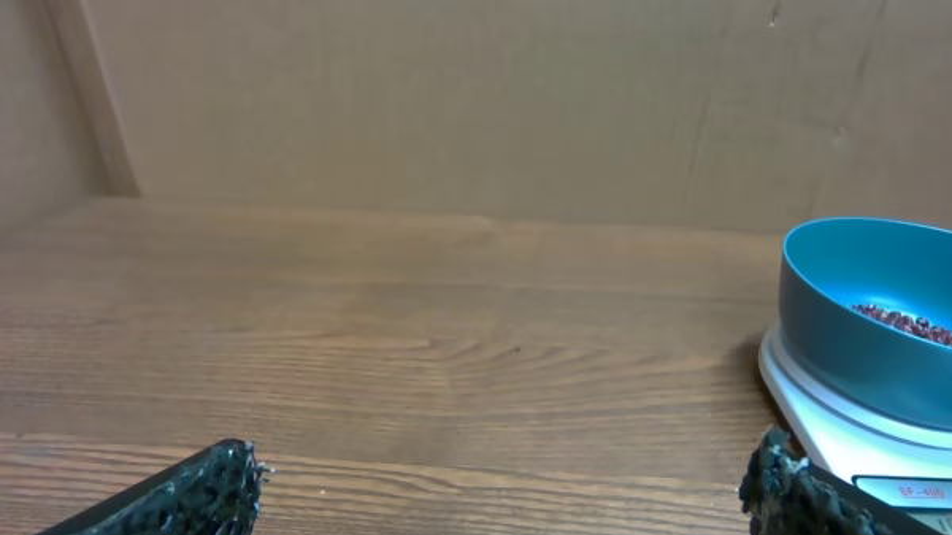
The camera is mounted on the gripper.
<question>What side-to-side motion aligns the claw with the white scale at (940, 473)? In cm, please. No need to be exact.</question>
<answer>Right 23 centimeters.</answer>
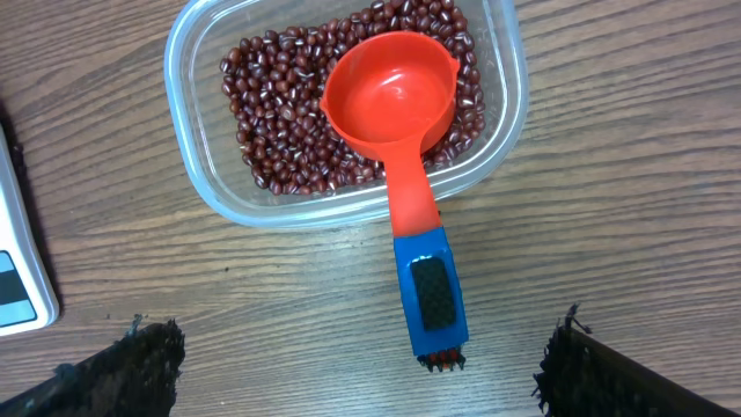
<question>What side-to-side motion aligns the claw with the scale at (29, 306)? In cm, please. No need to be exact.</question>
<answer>Left 25 centimeters.</answer>
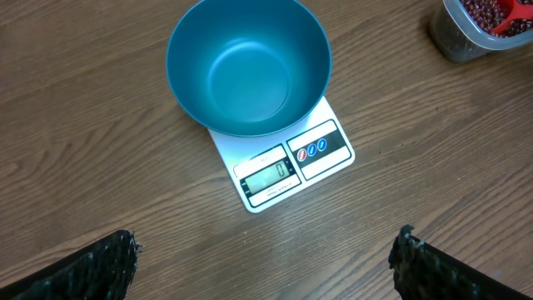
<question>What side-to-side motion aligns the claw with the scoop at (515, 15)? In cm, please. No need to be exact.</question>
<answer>Right 31 centimeters.</answer>
